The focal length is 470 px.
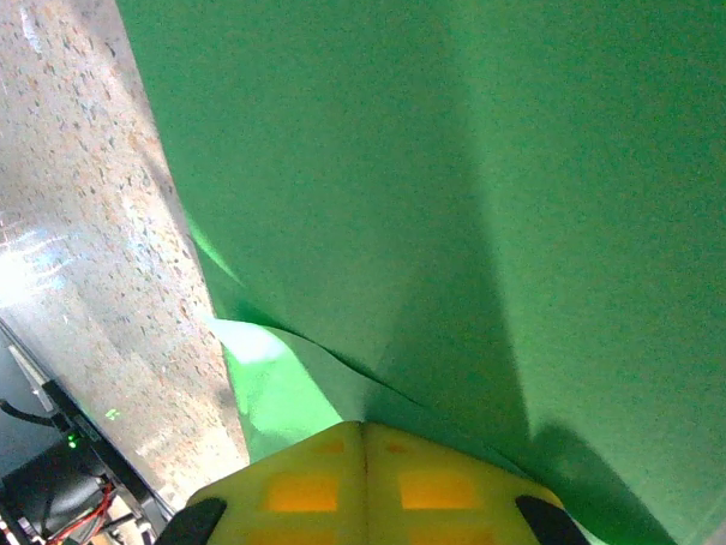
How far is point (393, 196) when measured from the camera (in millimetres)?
62

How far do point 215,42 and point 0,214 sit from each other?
0.250 meters

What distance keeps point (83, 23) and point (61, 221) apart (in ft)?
0.332

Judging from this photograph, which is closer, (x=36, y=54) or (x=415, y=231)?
(x=415, y=231)

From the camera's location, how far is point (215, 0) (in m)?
0.067

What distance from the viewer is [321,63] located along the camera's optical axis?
0.060 m

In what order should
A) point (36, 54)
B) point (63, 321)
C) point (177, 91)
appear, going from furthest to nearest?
point (63, 321) → point (36, 54) → point (177, 91)

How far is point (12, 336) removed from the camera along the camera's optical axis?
0.539 meters

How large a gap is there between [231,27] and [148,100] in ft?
0.113

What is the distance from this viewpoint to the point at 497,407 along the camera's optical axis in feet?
0.218

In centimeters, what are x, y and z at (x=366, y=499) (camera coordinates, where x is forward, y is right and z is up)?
(6.3, 0.0, -3.1)

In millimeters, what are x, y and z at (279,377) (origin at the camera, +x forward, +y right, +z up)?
(108, -19, -24)

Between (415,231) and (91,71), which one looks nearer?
(415,231)

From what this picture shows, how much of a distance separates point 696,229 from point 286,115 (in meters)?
0.053

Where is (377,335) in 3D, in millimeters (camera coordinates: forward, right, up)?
(77, 2, -10)

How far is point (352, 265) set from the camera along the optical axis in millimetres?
73

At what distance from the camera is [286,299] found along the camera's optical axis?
0.091m

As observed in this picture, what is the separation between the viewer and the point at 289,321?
94mm

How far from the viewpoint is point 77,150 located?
131 millimetres

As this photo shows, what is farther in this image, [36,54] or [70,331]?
[70,331]

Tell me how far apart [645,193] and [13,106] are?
18.4 centimetres

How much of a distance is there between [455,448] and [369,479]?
0.055ft

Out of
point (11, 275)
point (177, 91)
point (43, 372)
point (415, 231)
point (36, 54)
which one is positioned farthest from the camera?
point (43, 372)
